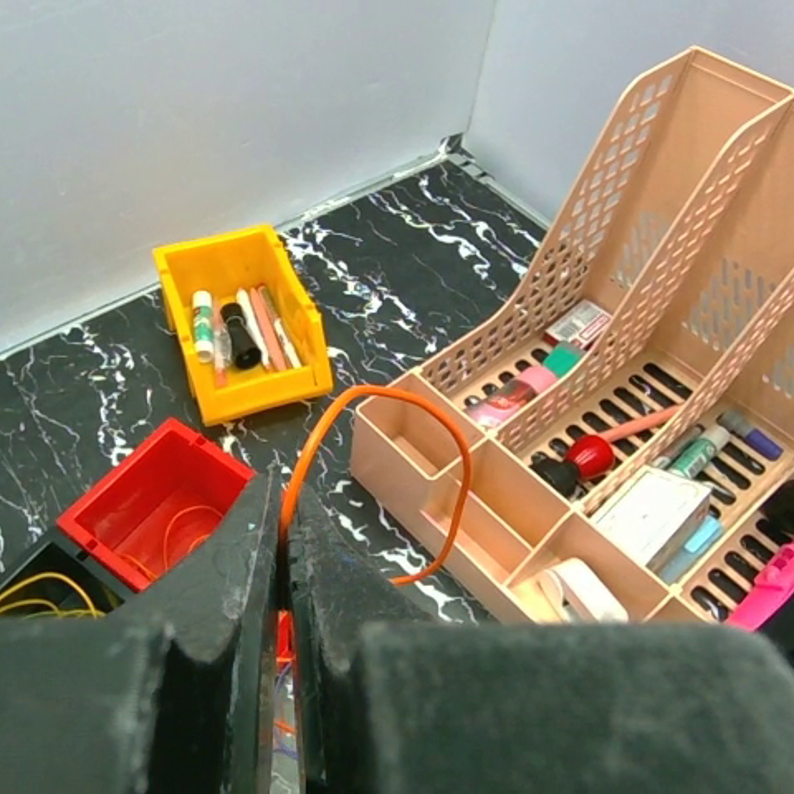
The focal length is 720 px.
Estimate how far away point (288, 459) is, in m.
0.629
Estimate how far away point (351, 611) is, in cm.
7.9
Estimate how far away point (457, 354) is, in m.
0.620
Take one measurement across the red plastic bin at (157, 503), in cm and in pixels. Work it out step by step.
Real size ≈ 12.0 cm
Opposite edges: (97, 560), (217, 446)
Size in pixels = √((217 - 97)² + (560 - 446)²) = 166 px
